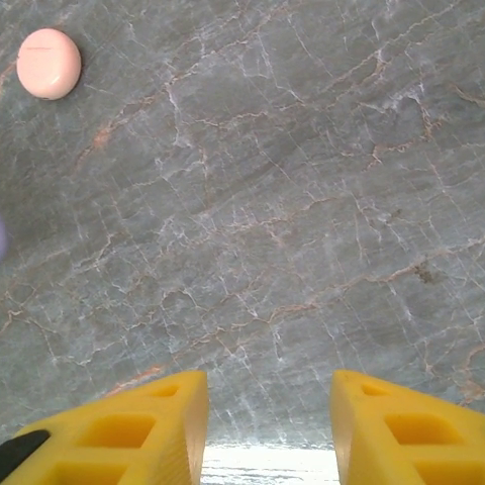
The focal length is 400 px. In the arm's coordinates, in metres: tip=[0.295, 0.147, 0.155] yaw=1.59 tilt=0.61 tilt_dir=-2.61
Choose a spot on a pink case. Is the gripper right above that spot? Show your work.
Pink case: pixel (51, 62)
Where the gripper would land: (347, 317)
Gap right in the image ≈ -0.202 m
Gap up in the image ≈ 0.173 m
Image right, in the arm's axes = (cos(yaw), sin(yaw)) = (cos(1.59), sin(1.59)) = (-0.019, 1.000)
Image up, in the arm's axes = (-sin(yaw), cos(yaw)) = (-1.000, -0.019)
Move = gap right × image right + gap up × image up = -0.202 × (-0.019, 1.000) + 0.173 × (-1.000, -0.019) = (-0.169, -0.205) m
New position = tip + move = (0.295, 0.147) + (-0.169, -0.205) = (0.126, -0.058) m
Length of the move = √((-0.169)² + (-0.205)²) = 0.266 m
Lined up (within 0.02 m)? 0.266 ≥ 0.02, so no
